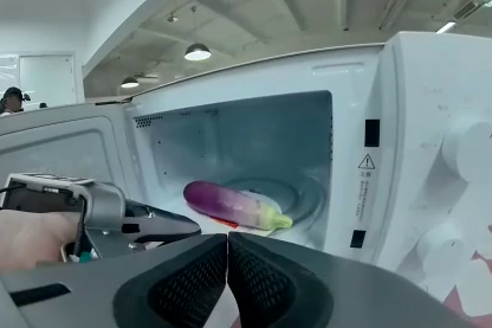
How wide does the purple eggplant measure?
Around 0.039m.

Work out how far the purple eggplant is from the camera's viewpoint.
Around 0.230m.

